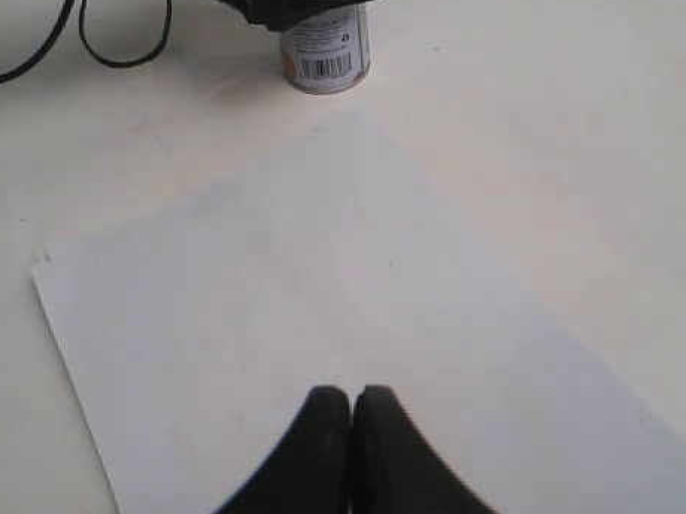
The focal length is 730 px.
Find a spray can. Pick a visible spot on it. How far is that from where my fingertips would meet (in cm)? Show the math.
Where the fingertips would meet: pixel (349, 479), depth ≈ 12.0 cm
Spray can: pixel (327, 52), depth ≈ 45.6 cm
Forward = object depth - fingertip depth = 45.6 - 12.0 = 33.6 cm
Right of the fingertips ≈ -0.9 cm
Down from the fingertips ≈ -17.0 cm
Total distance = √(forward² + right² + down²) = √(33.6² + (-0.9)² + (-17.0)²) = 37.7 cm
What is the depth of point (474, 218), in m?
0.41
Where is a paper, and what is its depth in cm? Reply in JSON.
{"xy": [322, 265], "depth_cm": 39.7}
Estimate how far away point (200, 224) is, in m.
0.42
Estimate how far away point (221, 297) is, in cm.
39.1
